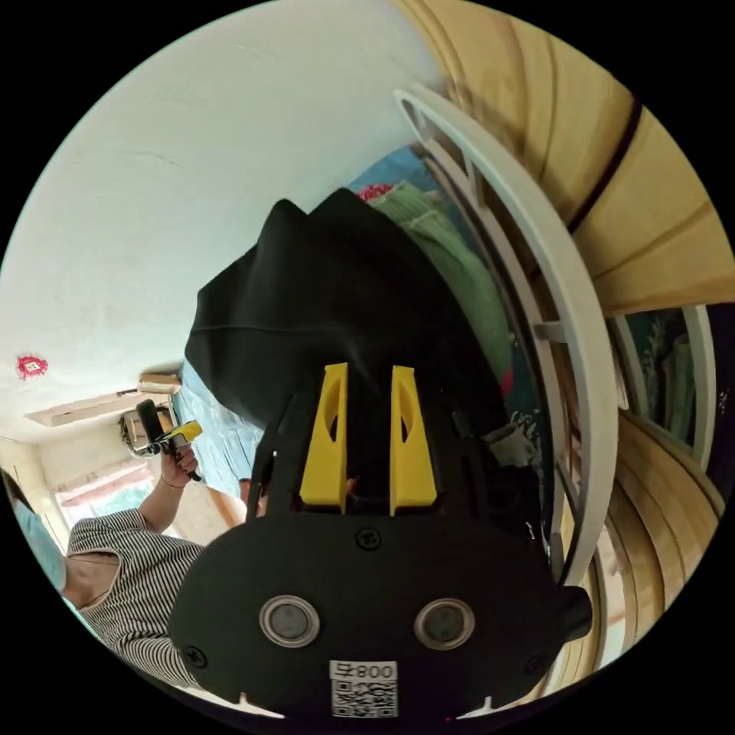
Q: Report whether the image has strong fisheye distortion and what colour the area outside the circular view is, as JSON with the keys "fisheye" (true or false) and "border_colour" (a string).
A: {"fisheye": true, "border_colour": "black"}
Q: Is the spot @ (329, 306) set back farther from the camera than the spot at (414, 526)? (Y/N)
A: Y.
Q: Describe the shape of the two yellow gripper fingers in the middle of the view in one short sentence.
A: They are long and upright, narrower at the top and wider at the base, each with an elongated opening.
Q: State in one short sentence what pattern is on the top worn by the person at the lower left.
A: The top has narrow dark and light stripes.
